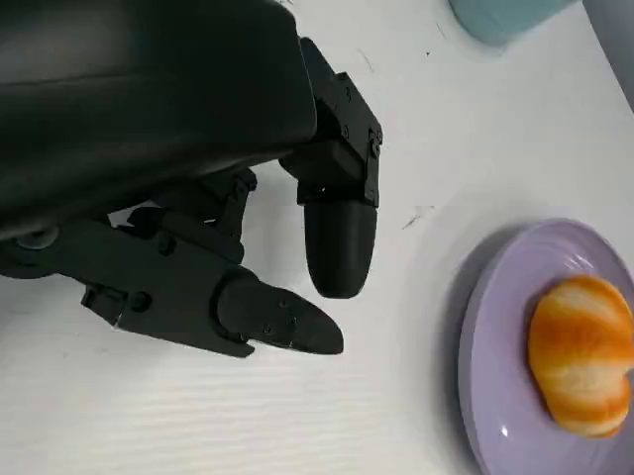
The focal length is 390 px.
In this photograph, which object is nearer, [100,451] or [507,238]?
[100,451]

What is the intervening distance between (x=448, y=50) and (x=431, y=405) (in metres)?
0.226

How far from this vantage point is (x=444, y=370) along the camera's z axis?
0.231 meters

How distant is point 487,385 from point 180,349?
0.184 meters

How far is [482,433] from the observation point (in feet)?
0.755

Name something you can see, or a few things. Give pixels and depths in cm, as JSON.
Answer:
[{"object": "mug", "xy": [505, 15], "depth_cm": 24.6}]

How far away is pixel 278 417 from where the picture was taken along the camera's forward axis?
0.184m

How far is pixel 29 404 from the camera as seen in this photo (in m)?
0.142

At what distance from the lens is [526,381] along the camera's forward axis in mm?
256

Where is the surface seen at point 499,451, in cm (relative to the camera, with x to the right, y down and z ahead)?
(10.8, 13.1, 23.6)

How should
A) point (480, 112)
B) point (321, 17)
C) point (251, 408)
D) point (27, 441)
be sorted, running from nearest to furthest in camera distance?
point (27, 441), point (251, 408), point (321, 17), point (480, 112)

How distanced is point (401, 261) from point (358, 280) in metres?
0.095

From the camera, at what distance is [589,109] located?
33.0 centimetres

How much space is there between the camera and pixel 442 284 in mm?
237

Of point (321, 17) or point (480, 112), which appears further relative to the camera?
point (480, 112)

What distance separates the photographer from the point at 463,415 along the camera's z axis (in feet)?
0.696

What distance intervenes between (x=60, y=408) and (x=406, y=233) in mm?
182

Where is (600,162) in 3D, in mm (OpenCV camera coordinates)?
(238, -66, 330)
